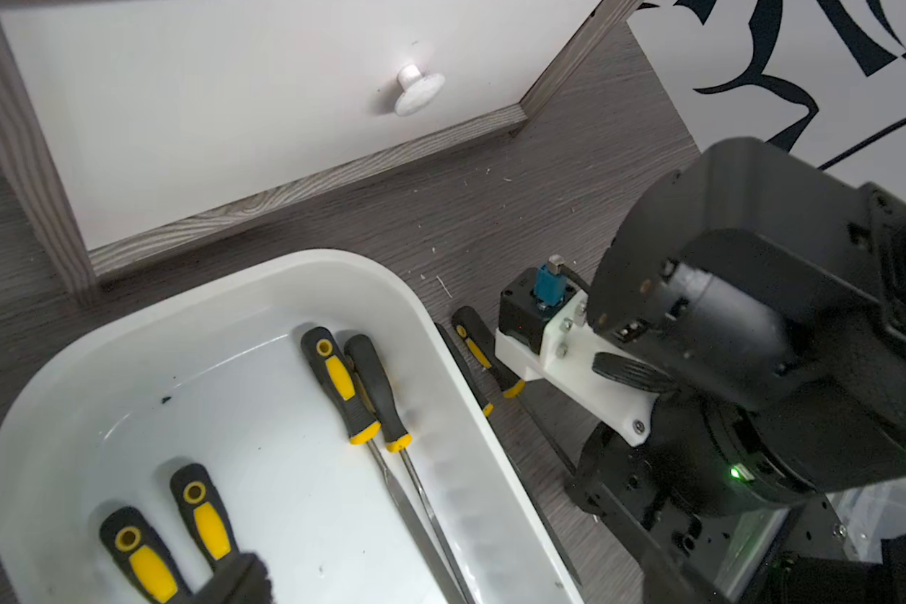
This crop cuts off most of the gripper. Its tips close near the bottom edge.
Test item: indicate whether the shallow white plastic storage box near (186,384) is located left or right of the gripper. I'm going with left.
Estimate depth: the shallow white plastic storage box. Its depth is about 22.4 centimetres.
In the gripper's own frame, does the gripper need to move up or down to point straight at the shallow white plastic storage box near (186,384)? Move down.
